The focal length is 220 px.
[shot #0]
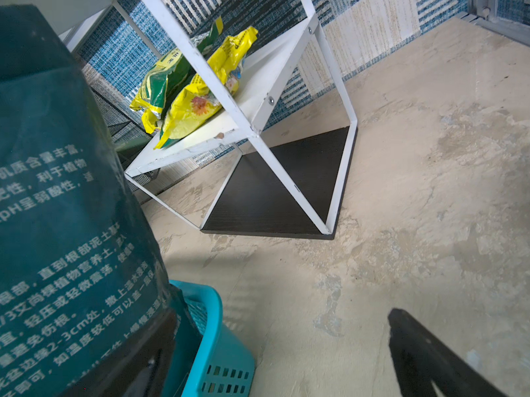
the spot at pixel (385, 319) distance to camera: 20.0 cm
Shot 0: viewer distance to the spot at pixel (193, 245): 47.6 cm
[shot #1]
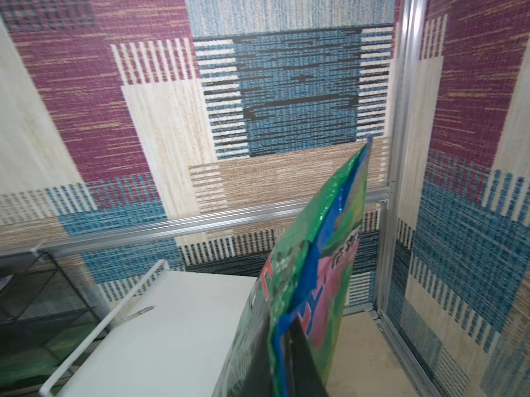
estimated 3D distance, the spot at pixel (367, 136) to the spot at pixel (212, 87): 36.3 cm
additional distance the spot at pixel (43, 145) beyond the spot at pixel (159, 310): 8.8 cm
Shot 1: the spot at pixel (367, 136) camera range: 52.0 cm
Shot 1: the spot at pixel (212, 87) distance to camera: 44.2 cm
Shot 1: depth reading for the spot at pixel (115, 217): 53.7 cm
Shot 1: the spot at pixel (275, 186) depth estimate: 54.7 cm
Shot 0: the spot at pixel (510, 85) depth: 25.2 cm
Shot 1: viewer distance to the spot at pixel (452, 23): 35.0 cm
